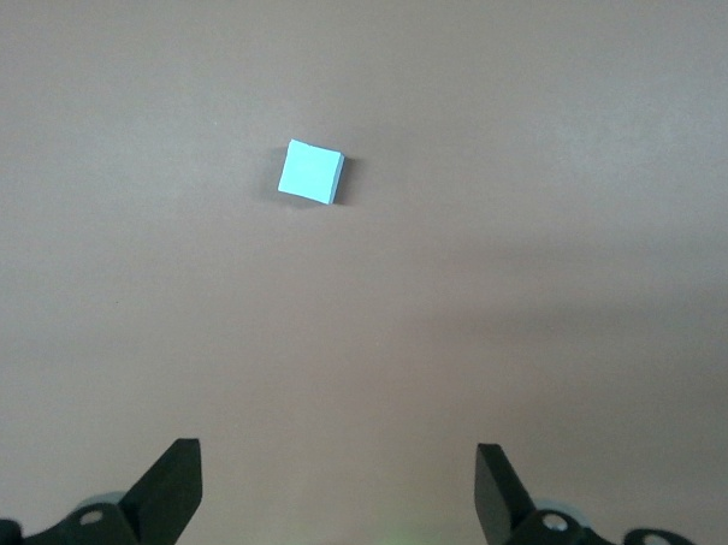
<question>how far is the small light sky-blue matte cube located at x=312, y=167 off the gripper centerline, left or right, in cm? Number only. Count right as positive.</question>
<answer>-5.4</answer>
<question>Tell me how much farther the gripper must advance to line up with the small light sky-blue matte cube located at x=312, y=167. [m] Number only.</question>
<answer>0.383</answer>
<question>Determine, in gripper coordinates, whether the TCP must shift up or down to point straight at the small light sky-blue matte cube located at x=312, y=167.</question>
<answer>up</answer>
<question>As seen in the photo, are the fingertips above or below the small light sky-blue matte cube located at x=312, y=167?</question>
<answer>below</answer>
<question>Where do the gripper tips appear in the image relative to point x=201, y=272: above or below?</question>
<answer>below</answer>
